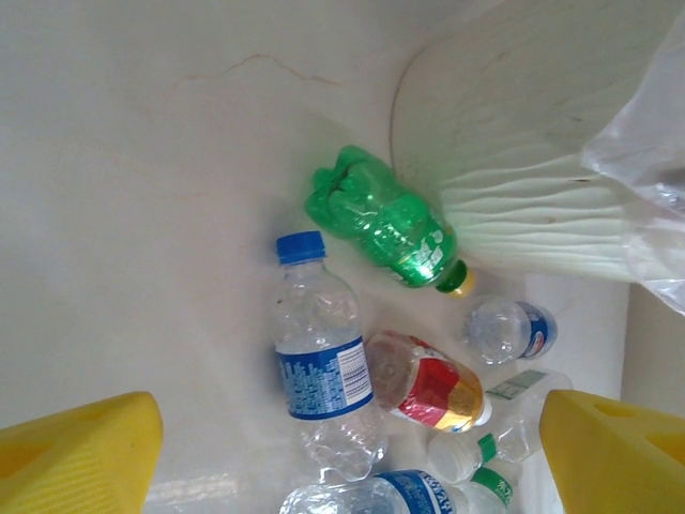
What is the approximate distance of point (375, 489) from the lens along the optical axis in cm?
30.7

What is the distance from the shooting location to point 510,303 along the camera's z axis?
0.385 metres

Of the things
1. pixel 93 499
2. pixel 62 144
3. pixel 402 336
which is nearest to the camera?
pixel 93 499

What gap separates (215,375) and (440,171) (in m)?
0.212

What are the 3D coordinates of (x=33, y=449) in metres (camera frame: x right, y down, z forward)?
(-0.053, 0.033, 0.071)

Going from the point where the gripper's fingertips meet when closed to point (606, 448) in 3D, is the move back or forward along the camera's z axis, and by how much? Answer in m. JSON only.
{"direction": "back", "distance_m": 0.021}

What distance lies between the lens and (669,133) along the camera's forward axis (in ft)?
0.563

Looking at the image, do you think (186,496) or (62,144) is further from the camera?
(186,496)

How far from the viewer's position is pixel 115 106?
22.7 cm

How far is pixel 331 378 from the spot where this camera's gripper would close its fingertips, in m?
0.161

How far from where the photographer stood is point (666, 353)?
68.0cm

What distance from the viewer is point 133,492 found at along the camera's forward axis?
0.274 ft

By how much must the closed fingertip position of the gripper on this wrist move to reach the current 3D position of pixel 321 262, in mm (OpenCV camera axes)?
(-15, -31, 180)

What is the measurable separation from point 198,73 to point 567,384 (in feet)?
1.411

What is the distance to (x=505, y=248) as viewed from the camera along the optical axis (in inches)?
12.43

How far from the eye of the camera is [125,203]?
231mm

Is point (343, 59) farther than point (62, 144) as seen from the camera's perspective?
Yes

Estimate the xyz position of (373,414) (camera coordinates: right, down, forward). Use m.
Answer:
(0.019, 0.100, 0.264)

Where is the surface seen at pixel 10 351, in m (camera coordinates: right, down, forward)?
(-0.159, 0.046, 0.199)

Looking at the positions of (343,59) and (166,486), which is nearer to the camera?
(166,486)

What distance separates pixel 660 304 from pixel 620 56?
0.659m

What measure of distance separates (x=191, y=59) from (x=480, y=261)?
0.881 ft

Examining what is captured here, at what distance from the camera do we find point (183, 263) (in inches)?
9.82

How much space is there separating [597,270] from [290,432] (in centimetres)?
23.4

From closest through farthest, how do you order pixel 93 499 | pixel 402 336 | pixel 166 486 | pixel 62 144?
pixel 93 499 < pixel 62 144 < pixel 166 486 < pixel 402 336

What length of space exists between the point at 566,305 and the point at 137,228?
52.3cm

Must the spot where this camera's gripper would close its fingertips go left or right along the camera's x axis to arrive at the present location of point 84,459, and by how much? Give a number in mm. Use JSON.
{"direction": "left", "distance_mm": 44}
